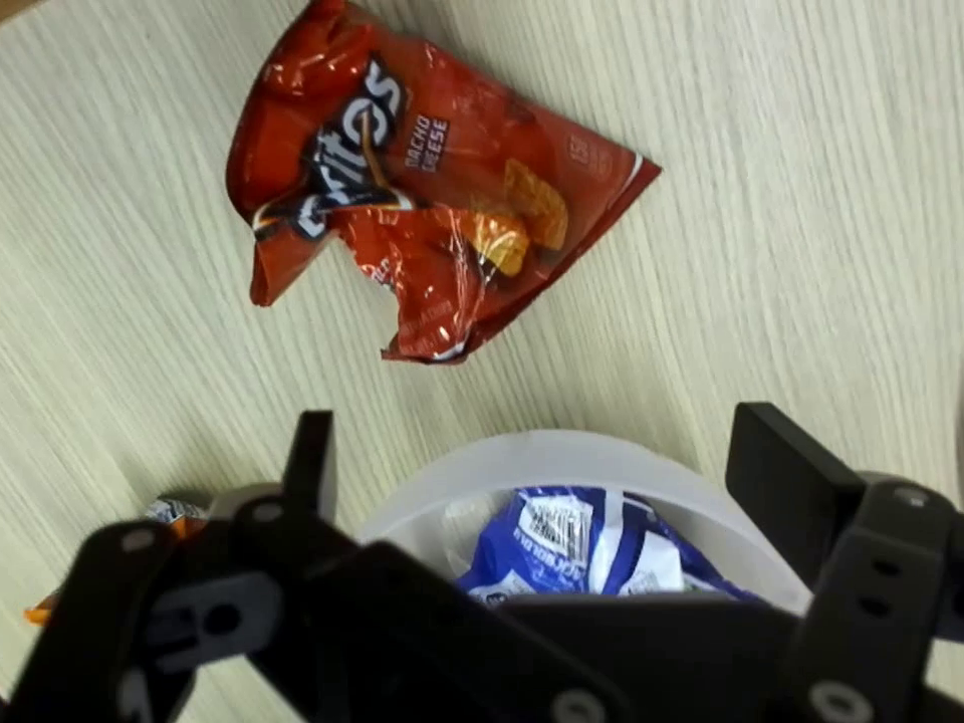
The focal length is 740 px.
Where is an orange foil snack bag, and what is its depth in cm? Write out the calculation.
Pixel: (395, 157)
Endpoints: (241, 119), (549, 284)
Size in pixels = √((549 - 241)² + (284 - 119)²) = 349 px
Physical size ≈ 11.7 cm
Distance = focal length × physical size / size in pixels = 740 × 11.7 / 349 = 24.8 cm
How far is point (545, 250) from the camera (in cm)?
25.2
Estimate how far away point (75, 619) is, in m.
0.093
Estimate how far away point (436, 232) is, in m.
0.247
